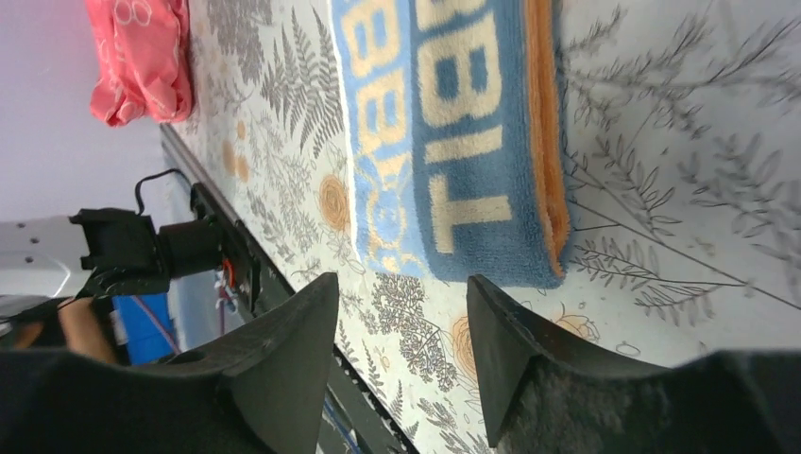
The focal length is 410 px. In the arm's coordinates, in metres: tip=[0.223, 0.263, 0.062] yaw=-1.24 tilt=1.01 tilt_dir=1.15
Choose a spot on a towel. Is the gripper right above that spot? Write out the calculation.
Towel: pixel (449, 66)
Where the gripper would land: (473, 256)
Offset right in the image ≈ -0.018 m
Offset up in the image ≈ 0.077 m
Image right, in the arm's axes = (cos(yaw), sin(yaw)) = (cos(-1.24), sin(-1.24)) = (0.325, -0.946)
Image up, in the arm's axes = (-sin(yaw), cos(yaw)) = (0.946, 0.325)
Move = offset right * image right + offset up * image up = -0.018 * (0.325, -0.946) + 0.077 * (0.946, 0.325) = (0.067, 0.042) m
Target = tip + move = (0.223, 0.263) + (0.067, 0.042) = (0.290, 0.305) m
Distance to move = sqrt(0.067^2 + 0.042^2) = 0.079 m
Lined up (within 0.02 m)? 0.079 >= 0.02, so no
